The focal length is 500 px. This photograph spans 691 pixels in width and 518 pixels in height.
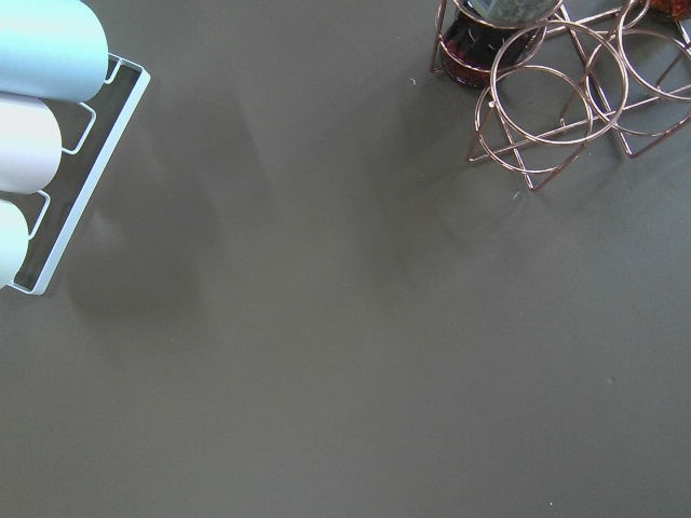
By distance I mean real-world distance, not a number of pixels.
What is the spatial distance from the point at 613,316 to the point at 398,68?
28.6 cm

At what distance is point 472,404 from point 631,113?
0.946 feet

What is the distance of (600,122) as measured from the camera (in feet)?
1.430

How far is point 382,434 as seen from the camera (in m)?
0.417

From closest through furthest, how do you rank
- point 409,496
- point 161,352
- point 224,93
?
point 409,496 → point 161,352 → point 224,93

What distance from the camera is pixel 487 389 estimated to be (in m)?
0.415

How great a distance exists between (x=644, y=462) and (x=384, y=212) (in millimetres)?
292

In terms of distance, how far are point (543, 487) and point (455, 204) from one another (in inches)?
9.55

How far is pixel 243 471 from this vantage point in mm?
421

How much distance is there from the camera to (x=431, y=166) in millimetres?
446

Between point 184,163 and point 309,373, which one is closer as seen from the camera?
point 309,373

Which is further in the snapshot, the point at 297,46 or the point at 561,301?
the point at 297,46

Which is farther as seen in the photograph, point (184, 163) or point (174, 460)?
point (184, 163)

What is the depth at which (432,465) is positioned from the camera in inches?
16.14

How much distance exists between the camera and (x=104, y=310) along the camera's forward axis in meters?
0.451

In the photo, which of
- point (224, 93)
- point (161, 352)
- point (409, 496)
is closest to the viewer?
point (409, 496)

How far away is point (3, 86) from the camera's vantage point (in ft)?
1.149

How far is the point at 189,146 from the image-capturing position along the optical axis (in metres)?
0.466

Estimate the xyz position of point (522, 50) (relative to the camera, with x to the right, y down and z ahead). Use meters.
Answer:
(0.139, -0.166, 0.393)

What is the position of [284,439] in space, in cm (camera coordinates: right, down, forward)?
(-5.1, 15.1, 42.2)

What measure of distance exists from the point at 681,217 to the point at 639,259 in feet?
0.170

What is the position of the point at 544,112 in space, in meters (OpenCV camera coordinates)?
(0.176, -0.132, 0.444)

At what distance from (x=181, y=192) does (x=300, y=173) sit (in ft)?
0.365
